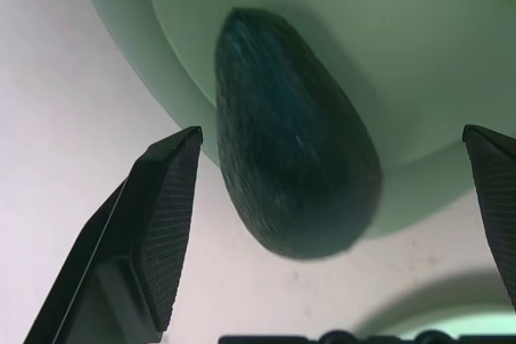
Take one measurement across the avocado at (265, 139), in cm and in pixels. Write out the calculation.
Actual size ≈ 5.0 cm
Opposite edges: (220, 161), (349, 101)
Apparent size = √((349 − 220)² + (161 − 101)²) = 142 px
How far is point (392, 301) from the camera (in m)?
0.22
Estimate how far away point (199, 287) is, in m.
0.21
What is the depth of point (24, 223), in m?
0.20
